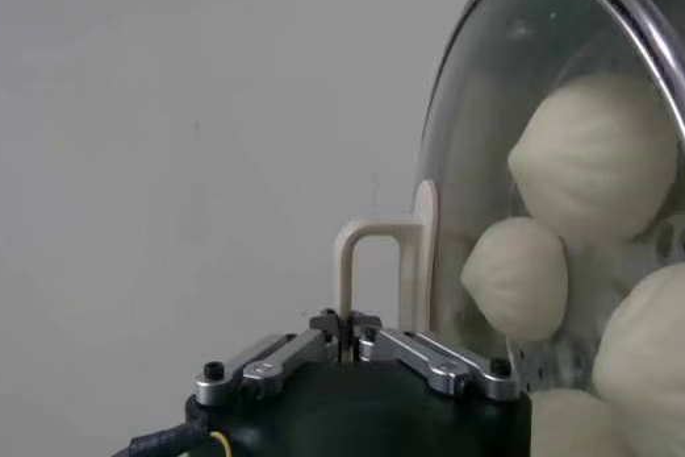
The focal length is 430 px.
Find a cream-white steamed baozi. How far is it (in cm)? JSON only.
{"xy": [514, 277], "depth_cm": 25.3}
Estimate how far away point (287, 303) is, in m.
0.529
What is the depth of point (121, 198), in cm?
53.4
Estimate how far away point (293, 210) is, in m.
0.528
